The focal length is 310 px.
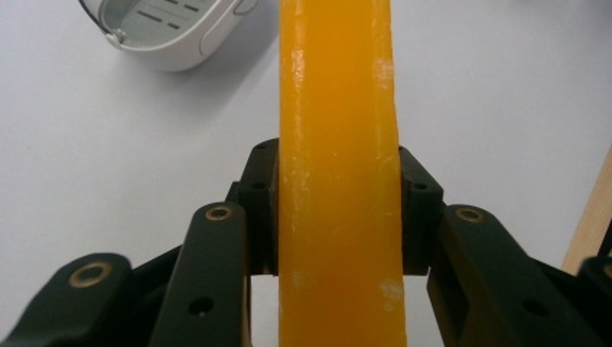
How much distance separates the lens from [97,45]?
0.231 meters

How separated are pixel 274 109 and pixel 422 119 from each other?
105 millimetres

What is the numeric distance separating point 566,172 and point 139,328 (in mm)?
271

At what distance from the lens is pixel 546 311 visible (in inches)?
1.95

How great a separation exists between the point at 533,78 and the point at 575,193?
0.291 ft

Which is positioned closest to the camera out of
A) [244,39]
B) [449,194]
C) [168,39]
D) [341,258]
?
[341,258]

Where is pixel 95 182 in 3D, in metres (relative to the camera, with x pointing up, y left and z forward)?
(-0.006, 0.139, 0.206)

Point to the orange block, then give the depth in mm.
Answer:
[339, 174], 81 mm

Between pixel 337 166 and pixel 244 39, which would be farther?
pixel 244 39

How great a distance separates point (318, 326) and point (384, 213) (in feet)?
0.105

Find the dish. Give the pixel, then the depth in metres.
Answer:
(169,29), 0.190 metres

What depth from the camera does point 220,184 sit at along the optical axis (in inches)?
8.21

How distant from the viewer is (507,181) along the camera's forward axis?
217mm

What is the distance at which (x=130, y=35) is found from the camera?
0.188 metres

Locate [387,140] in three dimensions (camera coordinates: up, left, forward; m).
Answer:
(0.009, -0.021, 0.083)

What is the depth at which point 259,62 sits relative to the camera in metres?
0.230

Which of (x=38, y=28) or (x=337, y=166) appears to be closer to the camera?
(x=337, y=166)

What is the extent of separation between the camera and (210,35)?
19.0 cm

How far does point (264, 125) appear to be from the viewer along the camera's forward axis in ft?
0.719
